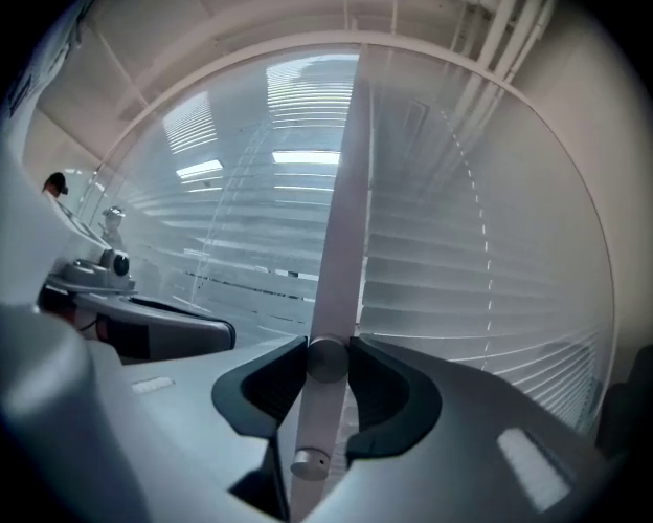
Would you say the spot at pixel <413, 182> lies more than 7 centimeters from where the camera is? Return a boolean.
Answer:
true
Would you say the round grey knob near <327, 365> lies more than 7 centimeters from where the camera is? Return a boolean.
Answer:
true
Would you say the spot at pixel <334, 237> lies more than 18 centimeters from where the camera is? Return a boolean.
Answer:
false
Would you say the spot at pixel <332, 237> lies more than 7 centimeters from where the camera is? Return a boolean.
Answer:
true
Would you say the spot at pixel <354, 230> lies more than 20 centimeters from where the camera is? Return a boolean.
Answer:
false
